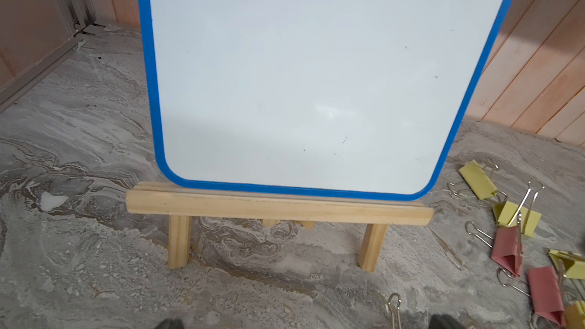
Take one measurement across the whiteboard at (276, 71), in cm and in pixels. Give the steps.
Physical span ≈ 20.7 cm
Edge pixels: (146, 71), (480, 71)
Span in the image = 480 − 146 = 334 px
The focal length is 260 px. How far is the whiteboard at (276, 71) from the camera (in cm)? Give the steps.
Distance from the camera = focal length × physical span ÷ span in the image = 260 × 20.7 ÷ 334 = 16.1 cm
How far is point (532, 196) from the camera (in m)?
0.392
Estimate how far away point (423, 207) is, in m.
0.205
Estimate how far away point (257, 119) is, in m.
0.164
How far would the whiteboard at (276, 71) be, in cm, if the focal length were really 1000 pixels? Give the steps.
Distance from the camera = focal length × physical span ÷ span in the image = 1000 × 20.7 ÷ 334 = 62.0 cm
